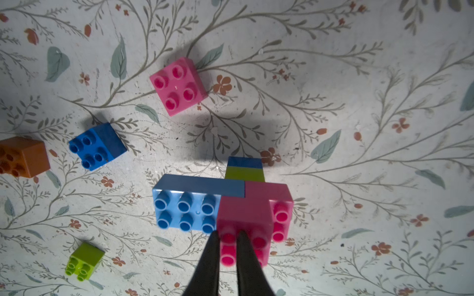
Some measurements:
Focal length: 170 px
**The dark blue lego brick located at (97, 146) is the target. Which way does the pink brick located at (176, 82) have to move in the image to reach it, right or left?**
left

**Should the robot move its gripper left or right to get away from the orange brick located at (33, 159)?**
right

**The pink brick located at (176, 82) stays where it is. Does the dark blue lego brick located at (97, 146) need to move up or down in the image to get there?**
up

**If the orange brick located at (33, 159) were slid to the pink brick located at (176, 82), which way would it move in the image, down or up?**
up

